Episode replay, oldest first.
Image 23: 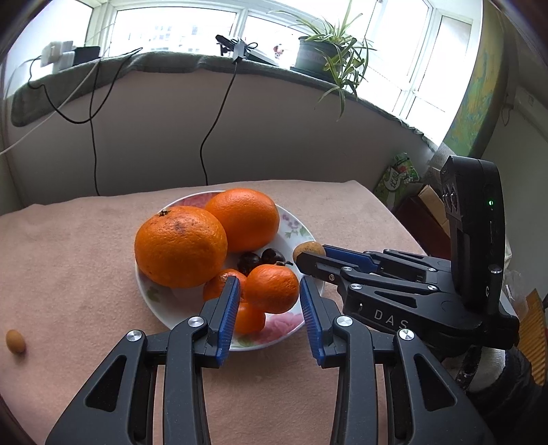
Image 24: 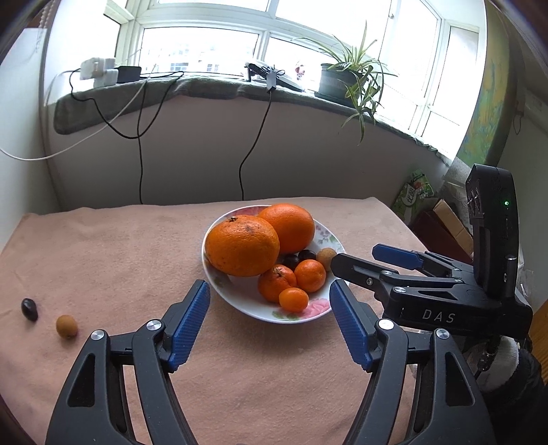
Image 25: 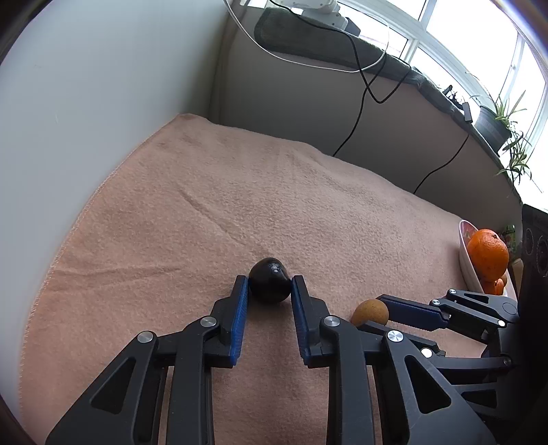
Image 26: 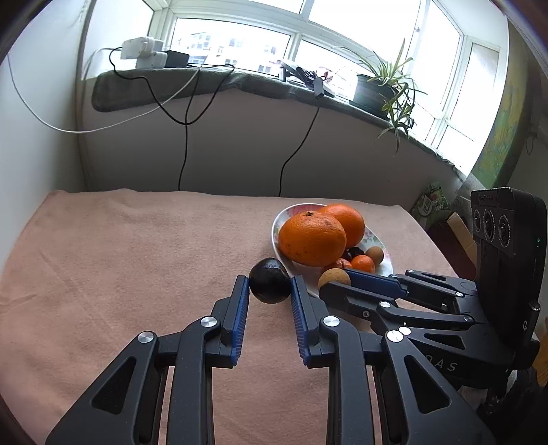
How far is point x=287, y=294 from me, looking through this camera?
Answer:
approx. 11.3 cm
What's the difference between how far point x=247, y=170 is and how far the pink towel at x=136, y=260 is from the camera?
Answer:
approx. 25.8 cm
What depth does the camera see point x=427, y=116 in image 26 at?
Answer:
approx. 131.3 cm
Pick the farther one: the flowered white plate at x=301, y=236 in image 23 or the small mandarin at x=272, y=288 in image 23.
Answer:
the flowered white plate
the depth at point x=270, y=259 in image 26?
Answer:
approx. 11.9 cm
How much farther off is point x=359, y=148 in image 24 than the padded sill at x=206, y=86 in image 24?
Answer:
approx. 21.7 cm
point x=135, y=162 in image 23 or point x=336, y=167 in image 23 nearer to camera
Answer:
point x=135, y=162 in image 23
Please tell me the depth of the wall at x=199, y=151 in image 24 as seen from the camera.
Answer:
approx. 39.8 cm
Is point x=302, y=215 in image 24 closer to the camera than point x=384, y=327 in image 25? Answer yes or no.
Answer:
no
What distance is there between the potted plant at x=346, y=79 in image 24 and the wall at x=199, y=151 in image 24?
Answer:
approx. 41.3 cm
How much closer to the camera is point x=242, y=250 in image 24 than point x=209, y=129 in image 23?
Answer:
18.3 cm
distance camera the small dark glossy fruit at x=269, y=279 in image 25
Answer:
approx. 11.0 cm
